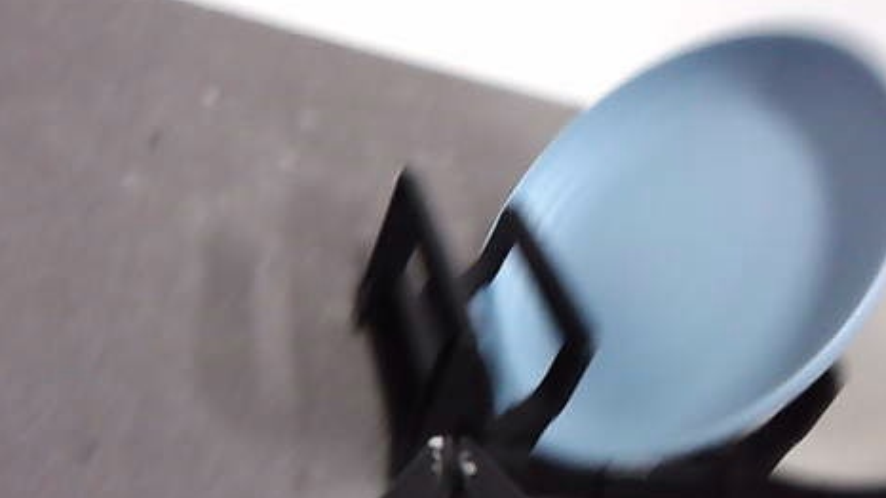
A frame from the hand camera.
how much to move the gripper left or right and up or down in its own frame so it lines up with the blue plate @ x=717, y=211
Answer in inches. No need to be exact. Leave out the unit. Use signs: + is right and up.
[5, -1]
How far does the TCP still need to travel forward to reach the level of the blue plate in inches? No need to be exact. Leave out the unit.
10
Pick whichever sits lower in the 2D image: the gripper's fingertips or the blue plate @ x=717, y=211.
the gripper's fingertips
